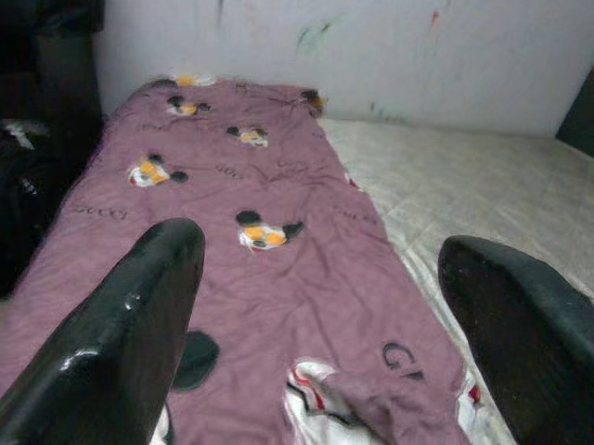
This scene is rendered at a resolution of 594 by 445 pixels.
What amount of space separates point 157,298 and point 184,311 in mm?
19

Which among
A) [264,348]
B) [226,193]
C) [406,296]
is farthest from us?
[226,193]

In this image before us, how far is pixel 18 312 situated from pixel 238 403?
1.130 feet

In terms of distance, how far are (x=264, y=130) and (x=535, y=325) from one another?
114.3 cm

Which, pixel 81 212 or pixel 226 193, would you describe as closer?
pixel 81 212

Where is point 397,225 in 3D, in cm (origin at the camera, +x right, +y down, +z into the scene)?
(22.6, 1.3, 86.1)

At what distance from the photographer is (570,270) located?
2.652 feet

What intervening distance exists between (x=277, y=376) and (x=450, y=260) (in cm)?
42.9

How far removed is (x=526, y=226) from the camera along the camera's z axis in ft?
3.108

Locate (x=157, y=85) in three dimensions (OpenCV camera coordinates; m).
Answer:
(-0.467, -0.444, 1.247)

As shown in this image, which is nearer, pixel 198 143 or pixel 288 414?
pixel 288 414

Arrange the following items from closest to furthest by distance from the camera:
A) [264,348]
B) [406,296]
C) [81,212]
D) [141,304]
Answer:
[141,304] < [264,348] < [406,296] < [81,212]

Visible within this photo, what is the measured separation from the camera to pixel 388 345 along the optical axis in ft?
1.764

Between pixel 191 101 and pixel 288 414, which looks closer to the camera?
pixel 288 414

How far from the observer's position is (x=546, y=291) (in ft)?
0.218

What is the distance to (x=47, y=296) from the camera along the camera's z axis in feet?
1.807

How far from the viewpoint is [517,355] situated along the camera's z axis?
6.9cm

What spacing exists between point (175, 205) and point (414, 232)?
1.709 feet

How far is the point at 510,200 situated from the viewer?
106.4 cm

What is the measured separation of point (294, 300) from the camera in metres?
0.591

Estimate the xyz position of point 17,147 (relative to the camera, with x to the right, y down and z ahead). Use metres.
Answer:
(-0.724, -0.185, 0.973)

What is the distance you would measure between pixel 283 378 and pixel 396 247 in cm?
41.2

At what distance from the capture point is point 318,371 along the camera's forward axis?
403 millimetres
